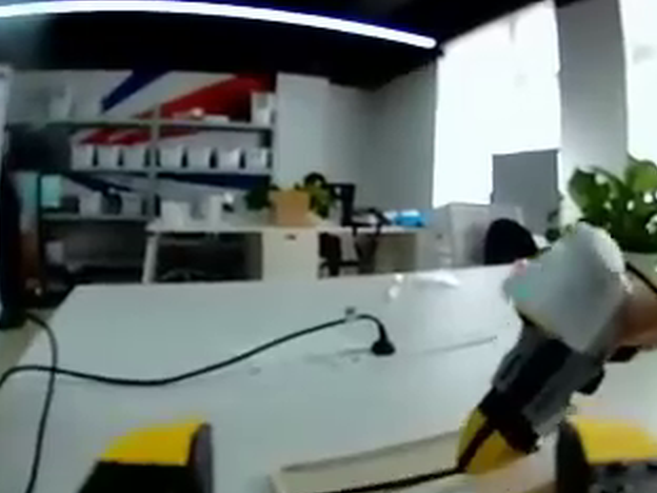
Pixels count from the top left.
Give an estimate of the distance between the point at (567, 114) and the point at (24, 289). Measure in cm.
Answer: 453.3 centimeters
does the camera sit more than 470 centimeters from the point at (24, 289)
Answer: no
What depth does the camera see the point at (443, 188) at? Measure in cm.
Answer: 431.2 centimeters
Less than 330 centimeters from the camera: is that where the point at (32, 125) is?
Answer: no
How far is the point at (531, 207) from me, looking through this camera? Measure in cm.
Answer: 279.5 centimeters
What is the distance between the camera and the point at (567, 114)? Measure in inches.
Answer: 107.7 inches
